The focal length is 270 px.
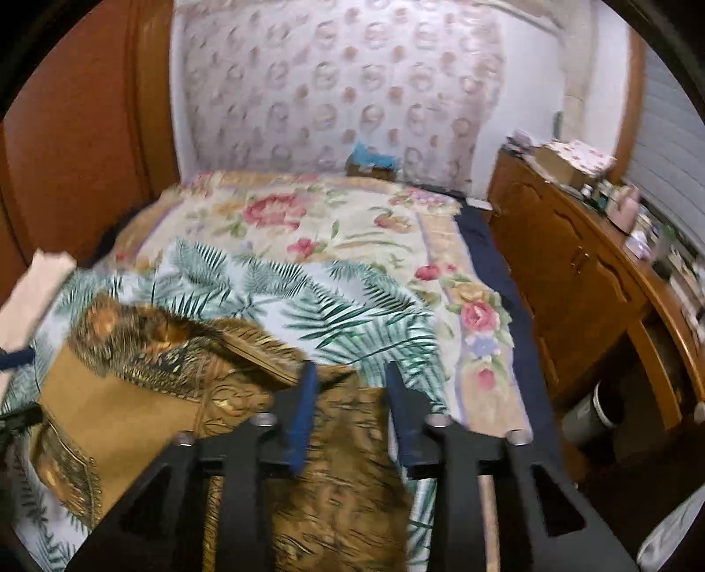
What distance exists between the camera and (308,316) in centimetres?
26.0

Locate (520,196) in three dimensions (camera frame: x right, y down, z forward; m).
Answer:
(1.040, -0.637, 1.369)

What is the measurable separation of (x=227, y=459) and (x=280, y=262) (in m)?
0.738

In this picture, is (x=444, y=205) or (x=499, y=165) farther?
(x=499, y=165)

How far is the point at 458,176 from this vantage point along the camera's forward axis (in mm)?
1741

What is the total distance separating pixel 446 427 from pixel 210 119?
7.444 feet

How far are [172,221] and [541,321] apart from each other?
1.728 metres

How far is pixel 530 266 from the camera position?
1.281m

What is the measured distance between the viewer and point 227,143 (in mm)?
1667

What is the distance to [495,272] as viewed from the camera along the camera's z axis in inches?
32.80

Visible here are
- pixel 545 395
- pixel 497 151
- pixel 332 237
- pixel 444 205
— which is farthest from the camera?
pixel 497 151

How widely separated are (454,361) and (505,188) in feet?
5.162

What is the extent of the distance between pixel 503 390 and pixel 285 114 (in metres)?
1.963

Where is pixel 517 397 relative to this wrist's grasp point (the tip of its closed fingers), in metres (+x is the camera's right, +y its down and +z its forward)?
(0.373, 0.185, 0.379)

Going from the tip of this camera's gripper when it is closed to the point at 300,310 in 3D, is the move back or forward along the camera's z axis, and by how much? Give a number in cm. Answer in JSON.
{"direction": "forward", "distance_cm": 13.5}

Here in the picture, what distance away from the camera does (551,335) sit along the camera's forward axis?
1.061 m

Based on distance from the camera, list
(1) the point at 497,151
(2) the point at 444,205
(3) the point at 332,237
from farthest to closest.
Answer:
(1) the point at 497,151, (2) the point at 444,205, (3) the point at 332,237

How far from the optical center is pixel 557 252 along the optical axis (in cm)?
104.8

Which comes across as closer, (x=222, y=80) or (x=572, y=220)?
(x=572, y=220)

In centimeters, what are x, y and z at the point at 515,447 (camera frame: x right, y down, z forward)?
(4.8, 4.4, 6.1)

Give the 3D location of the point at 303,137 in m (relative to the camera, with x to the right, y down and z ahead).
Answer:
(-0.334, -1.134, 1.655)

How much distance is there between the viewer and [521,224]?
1.370 m

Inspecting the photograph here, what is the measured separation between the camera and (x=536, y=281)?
1.217 meters

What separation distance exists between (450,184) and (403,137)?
19.12 inches

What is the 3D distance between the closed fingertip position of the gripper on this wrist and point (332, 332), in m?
0.120

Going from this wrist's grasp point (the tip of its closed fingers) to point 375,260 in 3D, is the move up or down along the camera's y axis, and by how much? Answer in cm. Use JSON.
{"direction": "up", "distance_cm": 15.0}

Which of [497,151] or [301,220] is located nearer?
[301,220]
